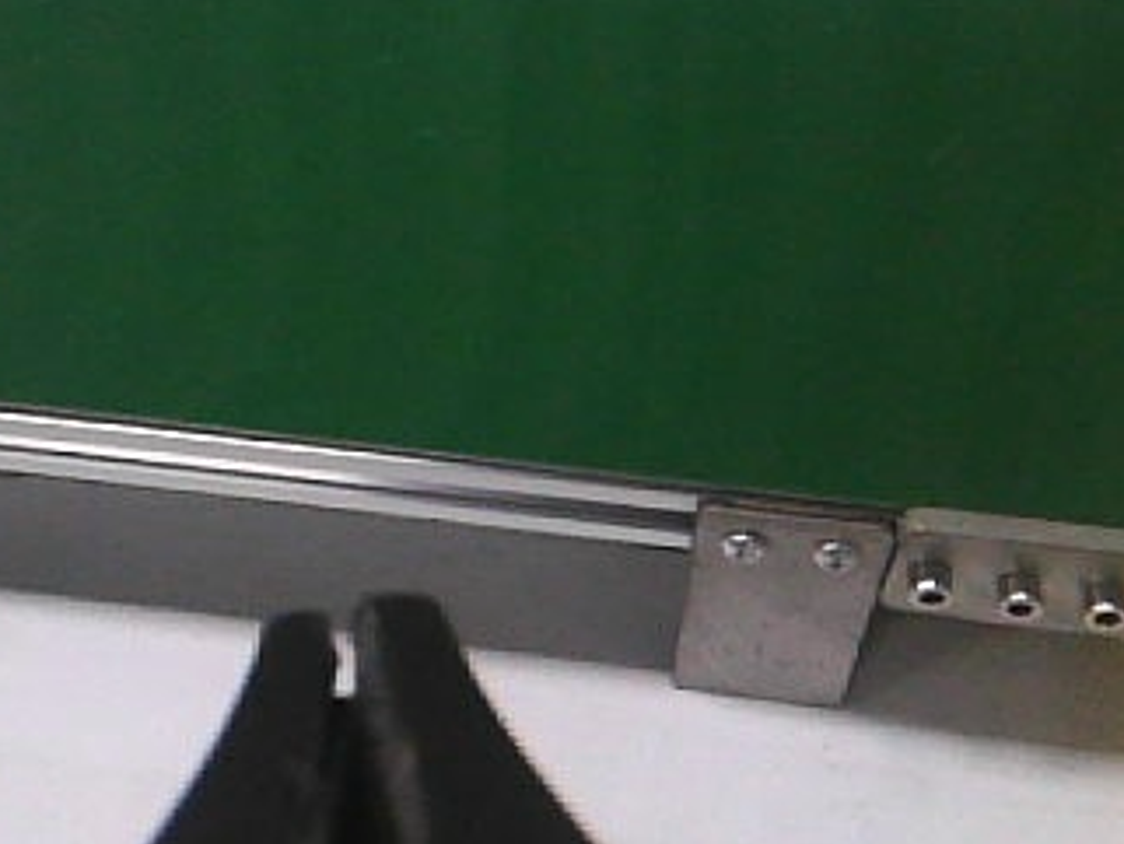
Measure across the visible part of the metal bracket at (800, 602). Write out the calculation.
Physical span ≈ 3.1 cm
Endpoints: (692, 587), (869, 612)
Span in pixels = √((869 − 692)² + (612 − 587)²) = 179 px
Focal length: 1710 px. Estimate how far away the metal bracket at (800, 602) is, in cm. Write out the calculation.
Distance from the camera = focal length × physical span ÷ span in pixels = 1710 × 3.1 ÷ 179 = 29.6 cm
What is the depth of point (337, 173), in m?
0.350
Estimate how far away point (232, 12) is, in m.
0.382
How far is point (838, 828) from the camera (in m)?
0.328
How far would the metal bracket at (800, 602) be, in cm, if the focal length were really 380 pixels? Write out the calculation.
Distance from the camera = focal length × physical span ÷ span in pixels = 380 × 3.1 ÷ 179 = 6.6 cm
